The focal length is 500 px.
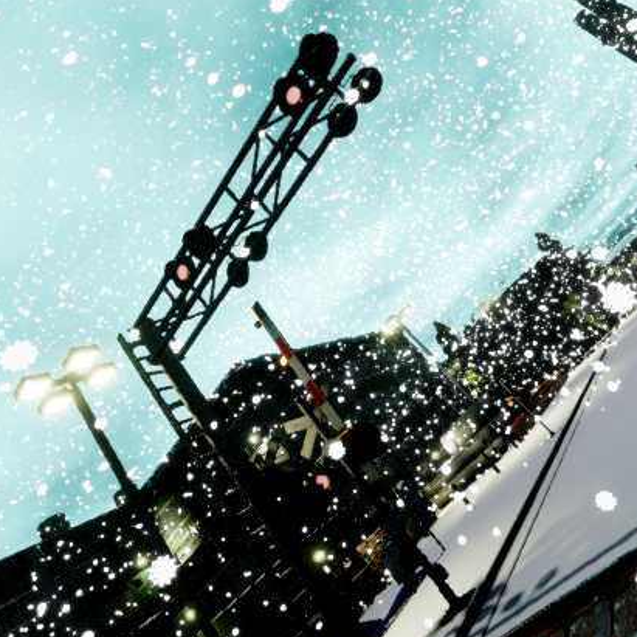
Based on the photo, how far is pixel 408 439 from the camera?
3896 cm

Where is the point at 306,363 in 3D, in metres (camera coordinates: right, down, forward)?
(-0.85, 3.26, 38.32)

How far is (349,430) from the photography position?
1051 centimetres

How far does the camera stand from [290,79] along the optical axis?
812 cm

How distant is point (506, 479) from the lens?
20.0m

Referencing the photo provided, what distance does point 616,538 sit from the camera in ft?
24.4

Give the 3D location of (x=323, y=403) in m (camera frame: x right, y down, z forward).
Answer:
(0.13, 1.83, 11.10)

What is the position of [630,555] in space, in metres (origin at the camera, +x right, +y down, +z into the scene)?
(3.53, 2.65, 5.68)

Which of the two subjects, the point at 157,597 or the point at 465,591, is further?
the point at 157,597

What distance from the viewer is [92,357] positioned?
523 inches

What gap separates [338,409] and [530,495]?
6684 mm

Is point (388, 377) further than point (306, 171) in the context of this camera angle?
Yes

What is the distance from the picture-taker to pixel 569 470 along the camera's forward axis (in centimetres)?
1378

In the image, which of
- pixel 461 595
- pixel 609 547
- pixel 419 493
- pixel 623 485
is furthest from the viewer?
pixel 419 493

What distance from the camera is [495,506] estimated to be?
16638mm

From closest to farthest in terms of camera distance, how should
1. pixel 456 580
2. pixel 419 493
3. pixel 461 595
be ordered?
pixel 461 595
pixel 456 580
pixel 419 493

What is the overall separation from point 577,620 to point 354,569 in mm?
20796

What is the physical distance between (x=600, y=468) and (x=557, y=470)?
12.9ft

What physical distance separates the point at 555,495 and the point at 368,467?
18.2ft

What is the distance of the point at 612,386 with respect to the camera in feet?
27.2

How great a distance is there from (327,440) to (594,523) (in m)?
5.22

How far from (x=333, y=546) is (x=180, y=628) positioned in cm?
826

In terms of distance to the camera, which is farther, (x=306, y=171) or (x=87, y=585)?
(x=87, y=585)
